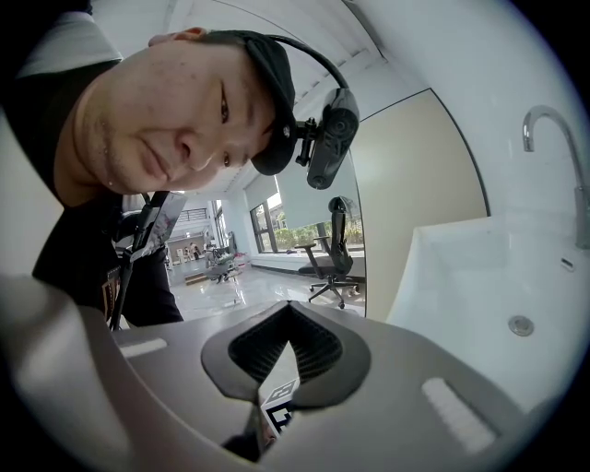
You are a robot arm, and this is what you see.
Which of the two, pixel (357, 239) or pixel (416, 224), is further from the camera?
Answer: pixel (357, 239)
Work out how far pixel (225, 268) is from the camera's viewpoint.
Answer: 13.0 ft
Would pixel (318, 235) be more than 20 ft from the camera in this shot? Yes or no?
Answer: no
Please identify which of pixel (341, 221) and pixel (327, 193) is nearest the camera.
Answer: pixel (341, 221)
